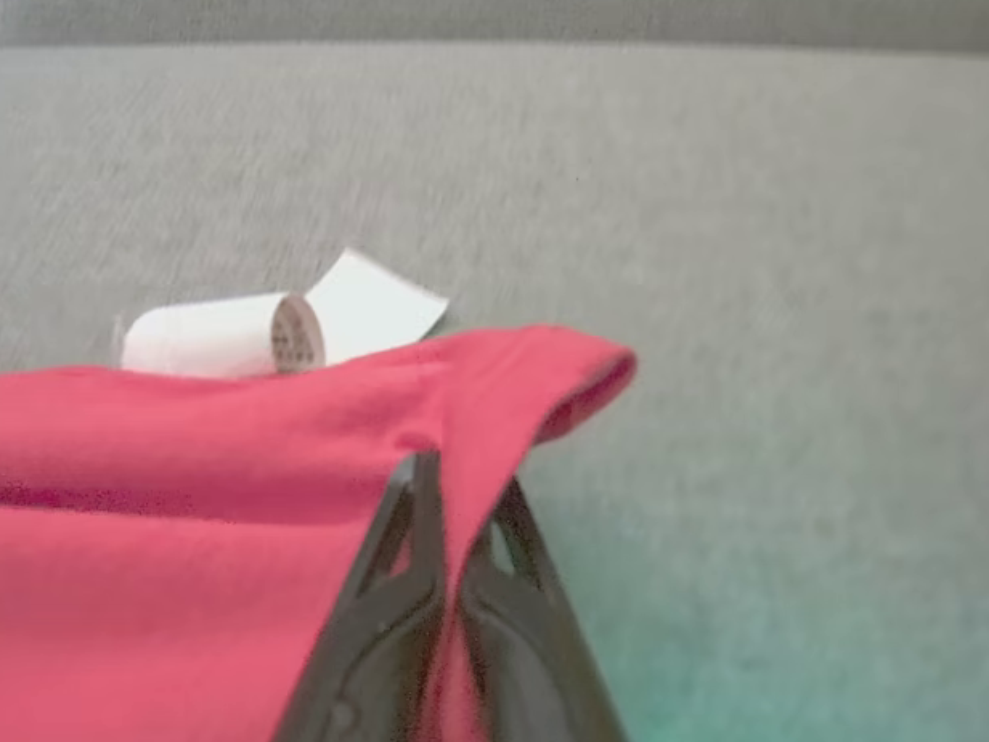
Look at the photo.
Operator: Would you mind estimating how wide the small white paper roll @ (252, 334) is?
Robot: 1.2 cm.
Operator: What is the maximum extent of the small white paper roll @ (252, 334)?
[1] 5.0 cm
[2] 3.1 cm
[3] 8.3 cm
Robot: 2
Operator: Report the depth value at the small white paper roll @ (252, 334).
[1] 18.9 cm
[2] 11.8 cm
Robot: 2
